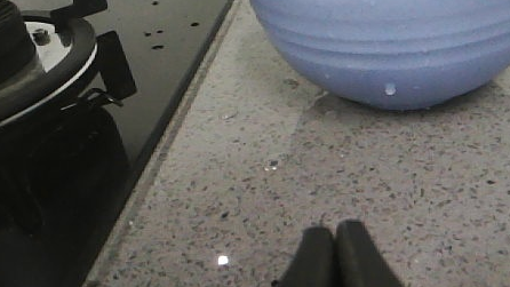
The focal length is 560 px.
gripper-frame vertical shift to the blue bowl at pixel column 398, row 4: up by 3.8 cm
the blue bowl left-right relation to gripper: right
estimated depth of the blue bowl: 19.3 cm
